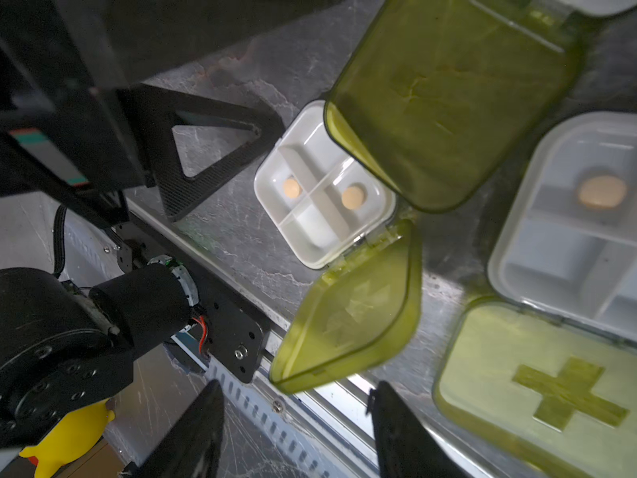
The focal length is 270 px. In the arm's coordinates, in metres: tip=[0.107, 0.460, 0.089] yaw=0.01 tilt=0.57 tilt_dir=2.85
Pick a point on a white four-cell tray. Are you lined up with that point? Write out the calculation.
White four-cell tray: pixel (606, 267)
Where the gripper would land: (372, 296)
Error right in the picture: about 0.083 m
Error up in the picture: about 0.041 m
Picture right, in the arm's axes = (cos(yaw), sin(yaw)) = (cos(0.01), sin(0.01)) = (1.000, 0.010)
Picture up, in the arm's axes = (-sin(yaw), cos(yaw)) = (-0.010, 1.000)
Move = error right * picture right + error up * picture up = 0.083 * (1.000, 0.010) + 0.041 * (-0.010, 1.000) = (0.083, 0.042) m
Target = tip + move = (0.107, 0.460) + (0.083, 0.042) = (0.190, 0.502) m
Length of the move = sqrt(0.083^2 + 0.042^2) = 0.093 m
Lined up (within 0.02 m)? 0.093 >= 0.02, so no
